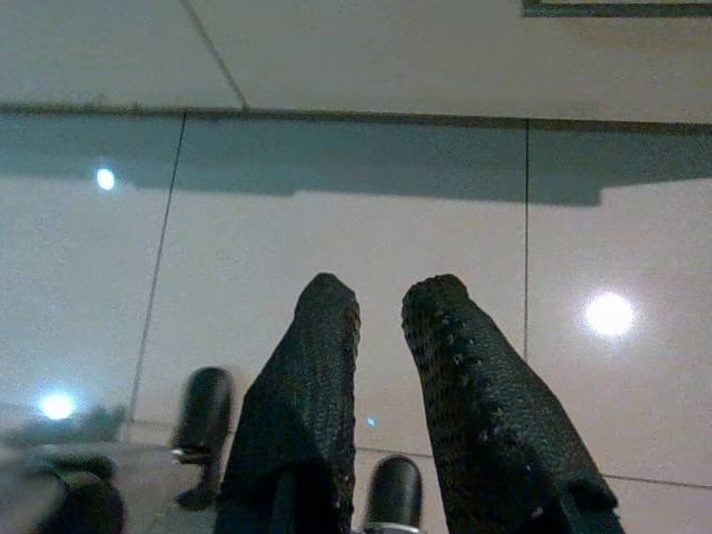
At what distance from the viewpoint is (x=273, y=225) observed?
709mm

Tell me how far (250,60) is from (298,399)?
586 mm

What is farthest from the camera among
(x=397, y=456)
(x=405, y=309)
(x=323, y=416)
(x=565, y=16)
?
(x=397, y=456)

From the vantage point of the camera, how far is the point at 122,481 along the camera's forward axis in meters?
0.391

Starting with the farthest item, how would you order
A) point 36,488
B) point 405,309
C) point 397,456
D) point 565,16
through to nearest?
1. point 397,456
2. point 565,16
3. point 36,488
4. point 405,309

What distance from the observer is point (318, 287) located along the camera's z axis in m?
0.085

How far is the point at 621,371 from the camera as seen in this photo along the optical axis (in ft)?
2.159

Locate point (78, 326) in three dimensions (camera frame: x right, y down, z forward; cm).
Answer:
(-42.8, 9.9, 69.1)

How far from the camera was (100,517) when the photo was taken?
1.138 feet

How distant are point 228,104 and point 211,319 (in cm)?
32.9

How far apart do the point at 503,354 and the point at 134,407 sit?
72.0 cm

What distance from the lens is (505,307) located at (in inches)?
26.53

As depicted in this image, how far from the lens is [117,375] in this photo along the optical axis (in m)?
0.673

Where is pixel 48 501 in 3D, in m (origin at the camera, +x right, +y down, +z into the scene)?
(-0.211, 0.163, 0.308)

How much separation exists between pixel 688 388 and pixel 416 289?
0.747 m

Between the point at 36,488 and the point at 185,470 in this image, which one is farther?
the point at 185,470

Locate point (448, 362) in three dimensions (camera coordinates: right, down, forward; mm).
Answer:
(15, 16, 74)

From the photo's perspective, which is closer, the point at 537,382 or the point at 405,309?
the point at 537,382

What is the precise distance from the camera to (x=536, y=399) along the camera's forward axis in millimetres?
62

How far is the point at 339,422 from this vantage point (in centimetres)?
6.1

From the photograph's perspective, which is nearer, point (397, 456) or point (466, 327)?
point (466, 327)

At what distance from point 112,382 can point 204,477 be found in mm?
220

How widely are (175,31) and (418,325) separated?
0.570 m
